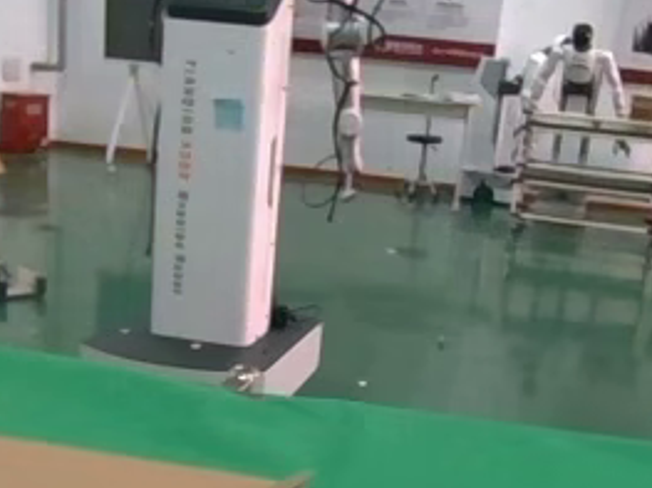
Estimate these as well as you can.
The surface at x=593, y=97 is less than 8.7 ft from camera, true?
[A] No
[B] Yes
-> A
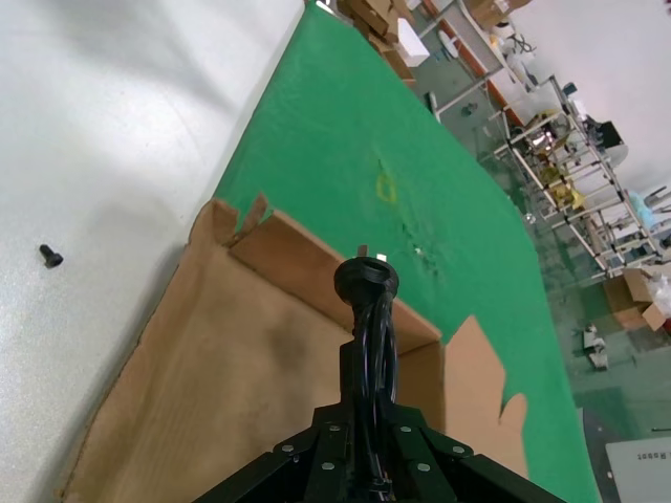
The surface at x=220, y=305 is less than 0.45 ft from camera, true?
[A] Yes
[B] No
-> B
